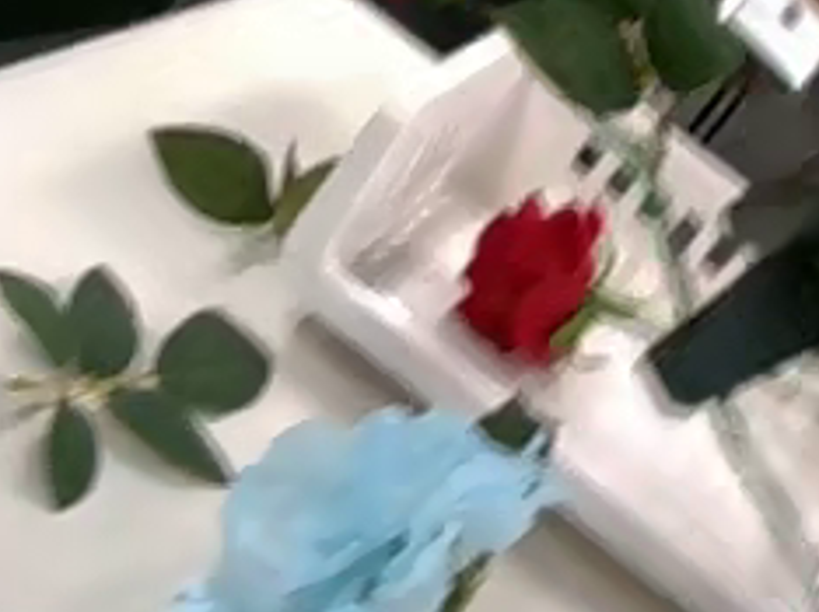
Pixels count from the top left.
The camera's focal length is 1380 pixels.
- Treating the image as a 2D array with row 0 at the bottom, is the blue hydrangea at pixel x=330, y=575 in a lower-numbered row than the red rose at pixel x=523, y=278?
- yes
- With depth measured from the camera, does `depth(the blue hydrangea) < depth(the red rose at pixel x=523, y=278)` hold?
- yes
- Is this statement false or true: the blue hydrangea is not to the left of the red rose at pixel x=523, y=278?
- false
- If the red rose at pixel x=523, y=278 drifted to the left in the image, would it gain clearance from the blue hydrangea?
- no
